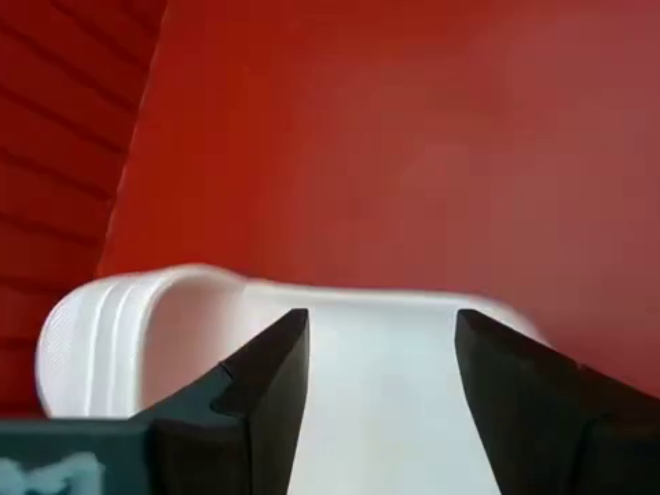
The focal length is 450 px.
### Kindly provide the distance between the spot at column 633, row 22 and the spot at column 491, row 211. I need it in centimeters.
9.0 cm.

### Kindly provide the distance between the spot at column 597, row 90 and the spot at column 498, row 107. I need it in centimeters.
3.7 cm.

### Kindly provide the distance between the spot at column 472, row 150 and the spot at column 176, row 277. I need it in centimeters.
13.6 cm.

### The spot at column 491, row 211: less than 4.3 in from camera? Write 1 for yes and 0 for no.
0

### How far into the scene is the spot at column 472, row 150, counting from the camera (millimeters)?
189 mm.

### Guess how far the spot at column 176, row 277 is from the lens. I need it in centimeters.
18.9 cm.

